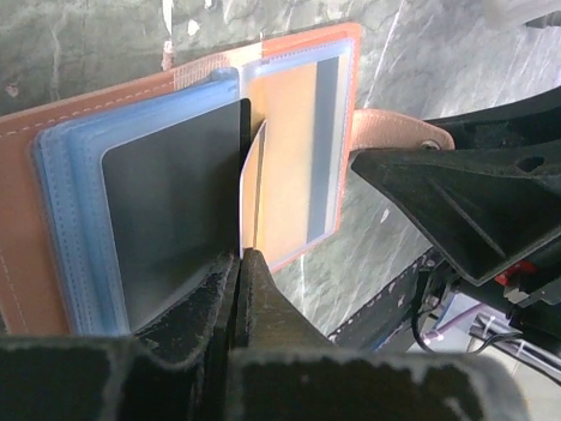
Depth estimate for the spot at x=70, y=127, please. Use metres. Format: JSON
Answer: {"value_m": 0.103}
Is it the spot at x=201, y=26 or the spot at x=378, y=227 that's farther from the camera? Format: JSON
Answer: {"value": "spot at x=378, y=227"}
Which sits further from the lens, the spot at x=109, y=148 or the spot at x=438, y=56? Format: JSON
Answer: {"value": "spot at x=438, y=56"}
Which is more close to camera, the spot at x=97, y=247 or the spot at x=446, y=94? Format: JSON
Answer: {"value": "spot at x=97, y=247"}
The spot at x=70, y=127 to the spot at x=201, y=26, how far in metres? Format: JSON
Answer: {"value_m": 0.055}
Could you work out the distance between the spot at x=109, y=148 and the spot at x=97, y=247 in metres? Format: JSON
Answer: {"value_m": 0.026}
